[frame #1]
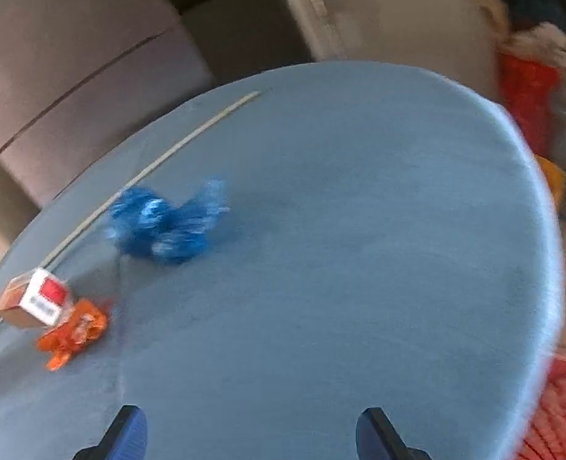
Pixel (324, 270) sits 26.0 cm from the camera.
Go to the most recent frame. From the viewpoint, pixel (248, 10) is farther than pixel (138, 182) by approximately 79.6 cm.
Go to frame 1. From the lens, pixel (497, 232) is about 22.6 cm away.
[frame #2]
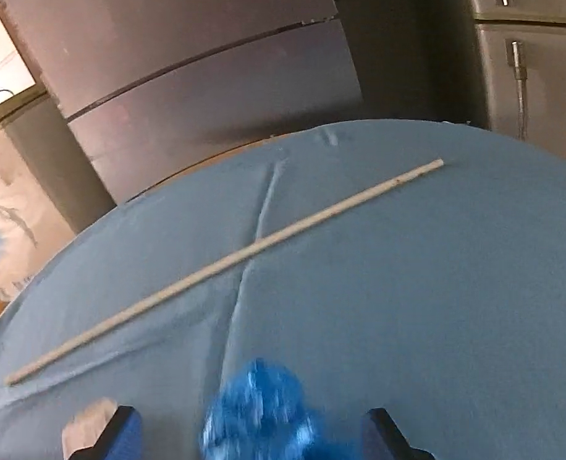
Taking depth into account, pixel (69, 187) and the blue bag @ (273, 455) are 100.5 cm apart.
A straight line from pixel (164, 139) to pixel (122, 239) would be 29.2 cm long.
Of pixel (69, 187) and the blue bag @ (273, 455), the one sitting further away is pixel (69, 187).
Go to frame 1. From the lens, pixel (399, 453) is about 8.2 cm away.
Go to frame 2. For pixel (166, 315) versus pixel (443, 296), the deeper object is pixel (166, 315).
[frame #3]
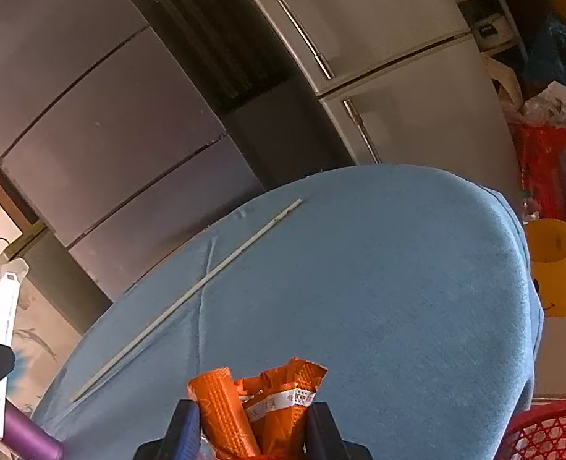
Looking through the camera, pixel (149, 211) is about 97.1 cm away.
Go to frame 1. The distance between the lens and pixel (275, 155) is 41.6 cm.
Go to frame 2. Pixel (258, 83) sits 63.7 cm from the camera.
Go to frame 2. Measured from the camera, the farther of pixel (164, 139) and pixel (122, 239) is pixel (164, 139).
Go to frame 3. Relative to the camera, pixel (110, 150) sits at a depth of 89.3 cm.
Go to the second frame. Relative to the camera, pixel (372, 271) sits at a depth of 30.5 cm.
